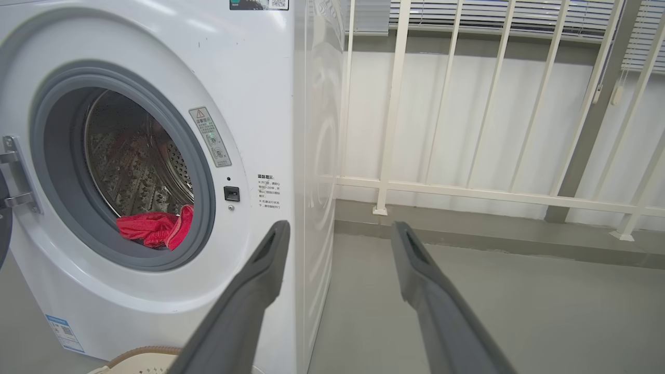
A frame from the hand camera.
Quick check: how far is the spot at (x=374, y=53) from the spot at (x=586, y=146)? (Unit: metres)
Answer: 1.123 metres.
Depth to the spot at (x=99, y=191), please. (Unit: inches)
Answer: 20.3 inches.
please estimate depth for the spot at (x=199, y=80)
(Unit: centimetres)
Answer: 30.6 centimetres.
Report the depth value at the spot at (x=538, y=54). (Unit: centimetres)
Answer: 107.9 centimetres.
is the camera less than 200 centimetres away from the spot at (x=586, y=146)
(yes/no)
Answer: Yes.
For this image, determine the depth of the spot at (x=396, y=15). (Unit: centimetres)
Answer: 110.5 centimetres.
